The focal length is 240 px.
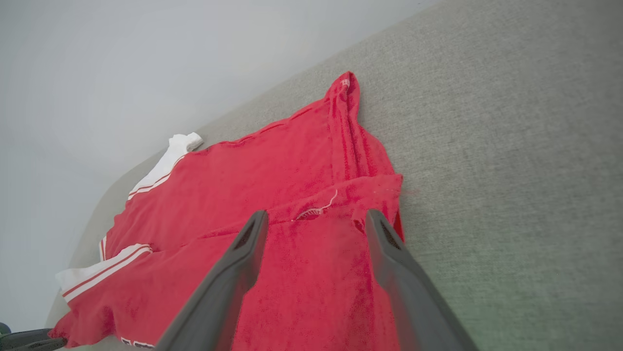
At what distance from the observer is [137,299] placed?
0.236 m

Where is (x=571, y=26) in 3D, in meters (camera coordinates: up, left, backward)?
(0.109, -0.193, -0.165)

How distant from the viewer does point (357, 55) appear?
282mm

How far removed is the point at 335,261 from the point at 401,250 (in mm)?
84

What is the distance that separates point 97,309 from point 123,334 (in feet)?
0.171

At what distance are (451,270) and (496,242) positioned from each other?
0.089 ft

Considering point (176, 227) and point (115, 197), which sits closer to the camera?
point (176, 227)

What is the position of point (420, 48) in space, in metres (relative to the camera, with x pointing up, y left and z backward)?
(0.122, -0.107, -0.230)

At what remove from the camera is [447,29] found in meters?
0.227

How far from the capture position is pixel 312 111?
0.813ft

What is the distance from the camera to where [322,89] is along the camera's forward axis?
27.4 centimetres

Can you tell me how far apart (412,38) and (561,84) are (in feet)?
0.465

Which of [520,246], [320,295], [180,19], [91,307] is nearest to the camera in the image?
[520,246]

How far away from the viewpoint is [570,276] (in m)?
0.104

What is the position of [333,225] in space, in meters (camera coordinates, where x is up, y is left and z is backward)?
(-0.036, -0.016, -0.170)

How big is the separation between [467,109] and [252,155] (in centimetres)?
20.6

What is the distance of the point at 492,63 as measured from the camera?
0.180 meters

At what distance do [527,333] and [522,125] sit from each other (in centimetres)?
11.6

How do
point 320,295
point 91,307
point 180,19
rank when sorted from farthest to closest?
point 180,19, point 91,307, point 320,295

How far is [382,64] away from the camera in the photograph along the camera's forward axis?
0.245 m

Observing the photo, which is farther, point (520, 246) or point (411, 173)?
point (411, 173)

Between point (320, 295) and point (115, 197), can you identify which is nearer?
point (320, 295)

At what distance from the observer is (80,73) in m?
0.510
